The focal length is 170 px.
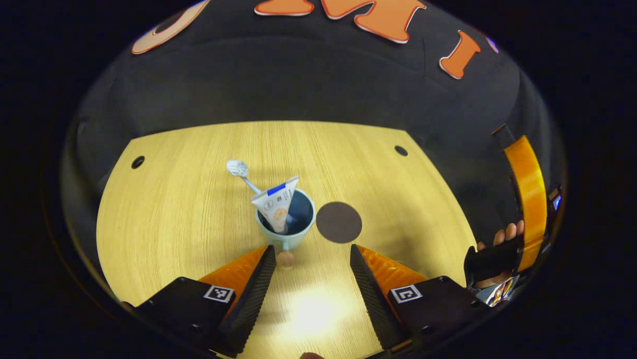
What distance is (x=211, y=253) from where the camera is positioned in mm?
227

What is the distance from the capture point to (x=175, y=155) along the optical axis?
1.101 feet

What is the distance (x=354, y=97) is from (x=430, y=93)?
293 millimetres

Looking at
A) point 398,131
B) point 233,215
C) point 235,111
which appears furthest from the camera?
point 398,131

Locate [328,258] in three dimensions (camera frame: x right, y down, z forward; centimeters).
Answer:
(1.9, 16.4, 27.5)

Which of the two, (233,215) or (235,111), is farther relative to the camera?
(235,111)

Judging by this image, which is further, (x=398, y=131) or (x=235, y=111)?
(x=398, y=131)

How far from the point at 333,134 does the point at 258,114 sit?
9.33 inches

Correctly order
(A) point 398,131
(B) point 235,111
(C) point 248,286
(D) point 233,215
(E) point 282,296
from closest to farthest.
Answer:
(C) point 248,286, (E) point 282,296, (D) point 233,215, (B) point 235,111, (A) point 398,131

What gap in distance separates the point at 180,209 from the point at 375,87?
2.024ft

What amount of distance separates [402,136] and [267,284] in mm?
716

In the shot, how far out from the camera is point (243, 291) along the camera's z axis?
2.72 inches

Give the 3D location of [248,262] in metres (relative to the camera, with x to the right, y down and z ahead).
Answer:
(-0.054, 0.073, 0.107)

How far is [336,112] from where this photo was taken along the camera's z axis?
480 mm

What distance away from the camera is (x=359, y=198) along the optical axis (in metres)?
0.376

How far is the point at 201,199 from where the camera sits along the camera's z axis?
0.287m

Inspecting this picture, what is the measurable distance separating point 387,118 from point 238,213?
562mm

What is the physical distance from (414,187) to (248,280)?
1.629 ft

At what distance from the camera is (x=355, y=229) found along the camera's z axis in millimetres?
322

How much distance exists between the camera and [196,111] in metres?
0.340

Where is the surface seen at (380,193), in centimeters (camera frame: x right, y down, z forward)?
(15.6, 3.8, 40.0)

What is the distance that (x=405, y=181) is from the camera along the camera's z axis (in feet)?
1.483

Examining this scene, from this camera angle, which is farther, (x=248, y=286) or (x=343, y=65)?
(x=343, y=65)
